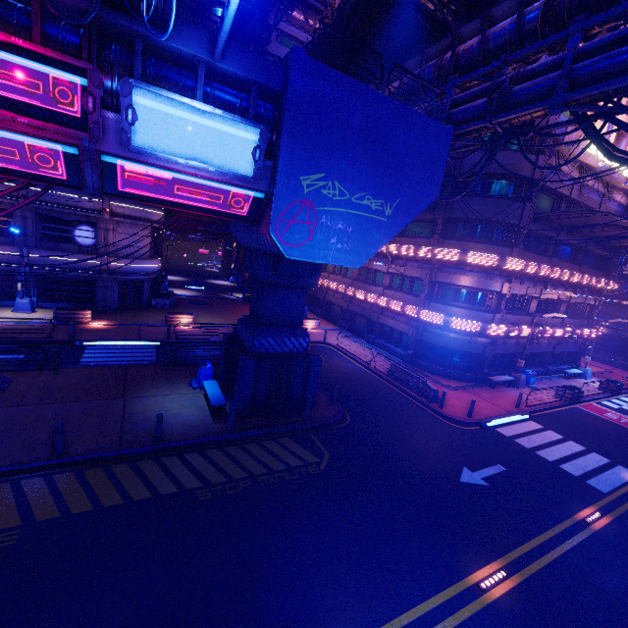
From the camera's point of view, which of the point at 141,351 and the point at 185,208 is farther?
the point at 141,351

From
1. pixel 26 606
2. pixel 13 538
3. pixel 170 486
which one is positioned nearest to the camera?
pixel 26 606

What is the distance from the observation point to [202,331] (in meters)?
25.6

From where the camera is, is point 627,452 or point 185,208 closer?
point 185,208

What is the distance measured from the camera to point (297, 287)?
14930mm

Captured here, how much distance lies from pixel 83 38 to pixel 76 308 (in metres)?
21.1

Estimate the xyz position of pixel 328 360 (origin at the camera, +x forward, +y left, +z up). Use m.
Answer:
(24.05, -1.09, -3.57)

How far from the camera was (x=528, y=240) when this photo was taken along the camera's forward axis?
23734 millimetres

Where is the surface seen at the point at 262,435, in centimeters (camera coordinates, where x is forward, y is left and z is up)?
(1326, 218, -512)

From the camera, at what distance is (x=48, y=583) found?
6852 mm

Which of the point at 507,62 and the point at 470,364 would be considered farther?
the point at 470,364

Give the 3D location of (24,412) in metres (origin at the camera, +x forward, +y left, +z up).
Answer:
(12.04, 11.12, -3.78)

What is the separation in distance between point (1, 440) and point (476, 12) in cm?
2449

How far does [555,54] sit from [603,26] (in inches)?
55.4

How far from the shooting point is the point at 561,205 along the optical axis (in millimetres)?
23719

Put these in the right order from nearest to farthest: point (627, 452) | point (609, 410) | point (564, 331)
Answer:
point (627, 452) < point (609, 410) < point (564, 331)

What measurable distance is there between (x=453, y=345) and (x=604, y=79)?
16.5 meters

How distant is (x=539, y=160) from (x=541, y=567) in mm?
22372

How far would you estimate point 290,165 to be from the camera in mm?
10133

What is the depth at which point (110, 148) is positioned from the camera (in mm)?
8141

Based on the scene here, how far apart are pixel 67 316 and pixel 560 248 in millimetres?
38845

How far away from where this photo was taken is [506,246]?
71.8ft

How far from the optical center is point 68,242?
2464cm
